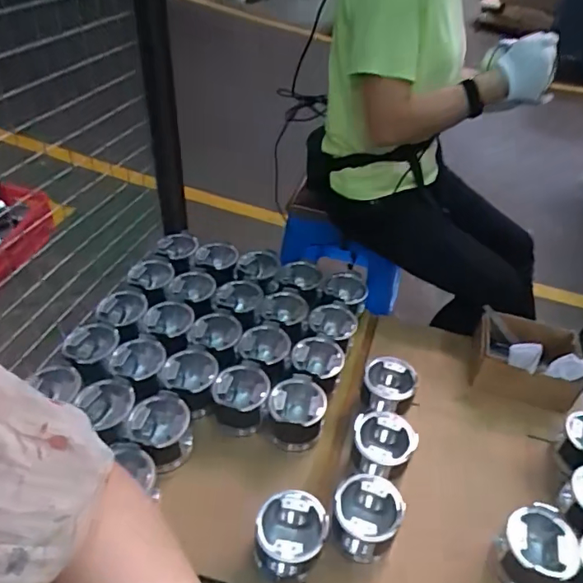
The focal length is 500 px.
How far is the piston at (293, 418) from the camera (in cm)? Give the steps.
Edges: (300, 375), (300, 451)
Physical size: about 13.3 cm
Size in pixels = 451 - 375 = 76 px
Depth = focal length * physical size / size in pixels = 500 * 13.3 / 76 = 87.5 cm
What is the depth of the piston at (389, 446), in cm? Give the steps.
Edges: (387, 411), (387, 479)
Physical size: about 11.2 cm
Size in pixels = 479 - 411 = 68 px
Depth = focal length * physical size / size in pixels = 500 * 11.2 / 68 = 82.4 cm
